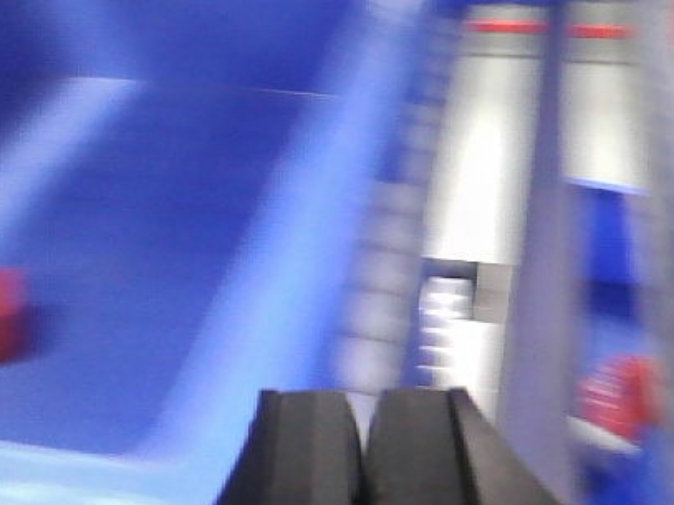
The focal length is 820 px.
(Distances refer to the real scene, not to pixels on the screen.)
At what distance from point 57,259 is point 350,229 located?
28.9 centimetres

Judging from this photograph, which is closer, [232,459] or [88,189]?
[232,459]

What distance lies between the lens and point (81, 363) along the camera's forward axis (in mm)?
423

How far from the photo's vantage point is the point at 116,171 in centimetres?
55.4

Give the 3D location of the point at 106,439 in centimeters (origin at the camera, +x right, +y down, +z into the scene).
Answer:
(-10.6, 8.7, 38.7)

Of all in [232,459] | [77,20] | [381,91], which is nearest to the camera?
[232,459]

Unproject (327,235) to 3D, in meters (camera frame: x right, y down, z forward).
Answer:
(-0.003, -0.005, 0.228)

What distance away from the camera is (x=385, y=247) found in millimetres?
448

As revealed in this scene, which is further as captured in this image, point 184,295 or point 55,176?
point 55,176

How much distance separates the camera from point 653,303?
18.14 inches

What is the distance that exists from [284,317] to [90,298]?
28.8 centimetres

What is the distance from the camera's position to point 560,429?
1.121 feet

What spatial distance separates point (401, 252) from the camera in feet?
1.499

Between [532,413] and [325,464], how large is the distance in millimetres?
273

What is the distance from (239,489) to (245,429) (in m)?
0.085

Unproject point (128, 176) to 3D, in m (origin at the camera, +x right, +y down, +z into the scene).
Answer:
(-0.139, -0.051, 0.550)

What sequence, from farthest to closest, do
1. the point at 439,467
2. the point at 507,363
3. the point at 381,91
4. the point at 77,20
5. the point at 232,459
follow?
the point at 77,20, the point at 507,363, the point at 381,91, the point at 232,459, the point at 439,467

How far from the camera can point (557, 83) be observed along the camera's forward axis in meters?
0.594

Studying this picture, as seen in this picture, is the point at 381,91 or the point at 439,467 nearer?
the point at 439,467

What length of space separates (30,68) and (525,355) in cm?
46.6

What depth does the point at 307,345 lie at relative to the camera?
0.208m

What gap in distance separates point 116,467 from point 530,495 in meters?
0.108

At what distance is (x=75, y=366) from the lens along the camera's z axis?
1.381 ft
